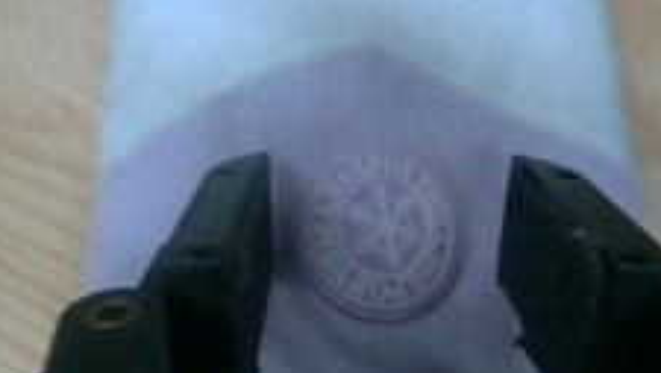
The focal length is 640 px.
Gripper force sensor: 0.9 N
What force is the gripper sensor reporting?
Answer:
0.9 N
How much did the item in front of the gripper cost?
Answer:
Can't tell from the photo
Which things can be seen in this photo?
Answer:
A pale blue and purple item with a round raised emblem, two dark gripper fingers and a light wooden surface.
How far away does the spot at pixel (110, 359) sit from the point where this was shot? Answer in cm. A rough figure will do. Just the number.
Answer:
6
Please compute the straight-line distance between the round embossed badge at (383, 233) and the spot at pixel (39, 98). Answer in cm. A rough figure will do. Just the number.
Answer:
9
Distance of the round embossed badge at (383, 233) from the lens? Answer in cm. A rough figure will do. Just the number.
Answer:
11
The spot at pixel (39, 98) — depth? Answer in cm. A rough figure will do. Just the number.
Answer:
15
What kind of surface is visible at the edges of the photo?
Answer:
A light wooden surface
